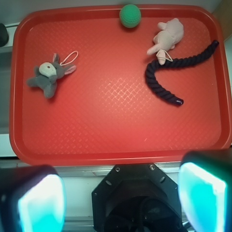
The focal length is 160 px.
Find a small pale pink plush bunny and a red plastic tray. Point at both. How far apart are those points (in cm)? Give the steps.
Small pale pink plush bunny: pixel (168, 36), depth: about 27.8 cm
Red plastic tray: pixel (121, 144), depth: about 29.2 cm
Offset across the image: about 21.1 cm
Depth offset = 29.2 - 27.8 = 1.4 cm
Straight-line distance = sqrt(offset across the image^2 + depth offset^2) = sqrt(21.1^2 + 1.4^2) = 21.1 cm
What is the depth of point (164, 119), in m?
0.297
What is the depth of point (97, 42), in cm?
30.7
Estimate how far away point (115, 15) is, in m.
0.309
